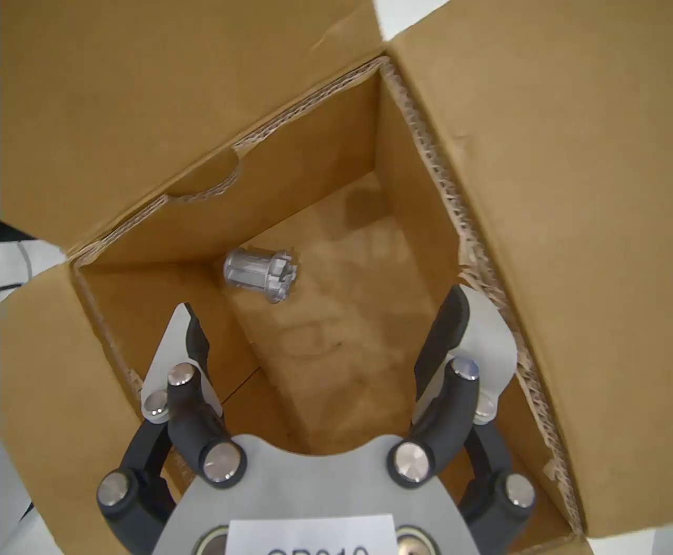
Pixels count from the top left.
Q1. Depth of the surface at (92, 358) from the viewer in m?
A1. 0.154m.

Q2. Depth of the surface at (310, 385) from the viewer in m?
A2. 0.306m.

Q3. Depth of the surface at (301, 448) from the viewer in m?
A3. 0.307m.

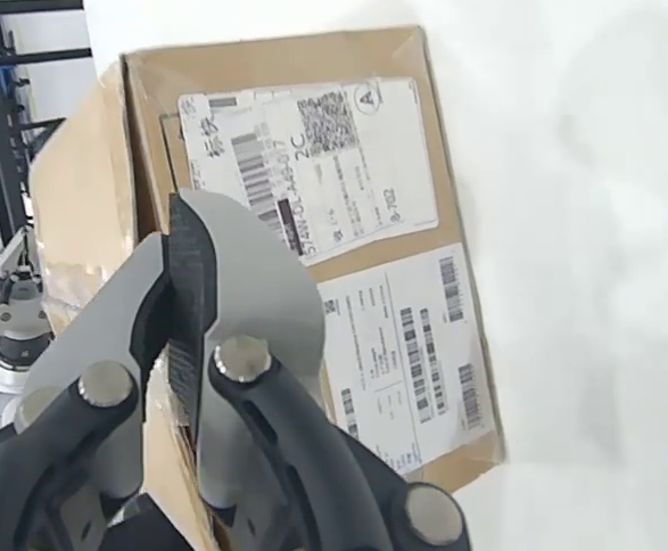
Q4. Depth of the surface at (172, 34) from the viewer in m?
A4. 0.539m.

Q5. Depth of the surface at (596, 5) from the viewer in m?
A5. 0.217m.

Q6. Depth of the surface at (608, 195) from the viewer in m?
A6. 0.240m.

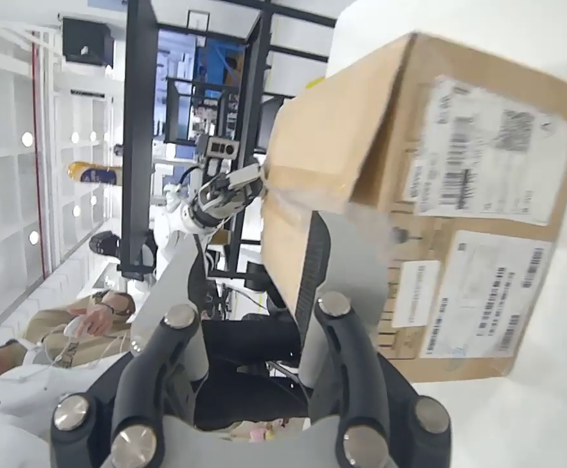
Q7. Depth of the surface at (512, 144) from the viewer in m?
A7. 0.210m.

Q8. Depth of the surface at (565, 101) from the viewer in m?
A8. 0.210m.

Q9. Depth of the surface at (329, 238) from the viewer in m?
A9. 0.099m.

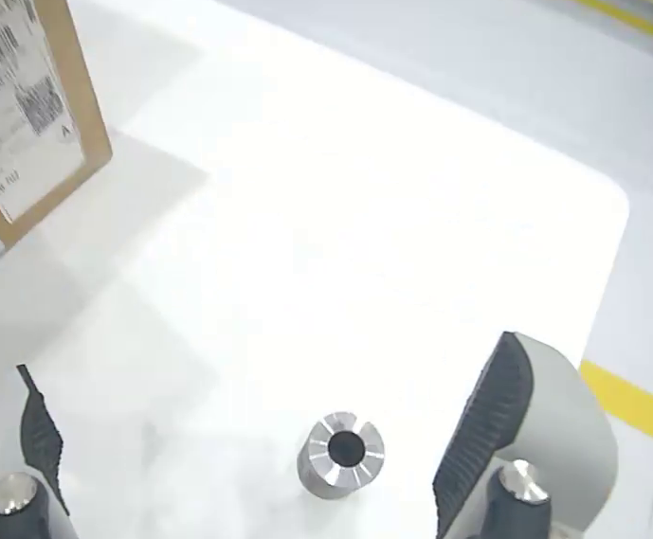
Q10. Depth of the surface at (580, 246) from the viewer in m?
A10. 0.371m.

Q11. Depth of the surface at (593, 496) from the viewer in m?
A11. 0.078m.

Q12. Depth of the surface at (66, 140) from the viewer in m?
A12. 0.297m.

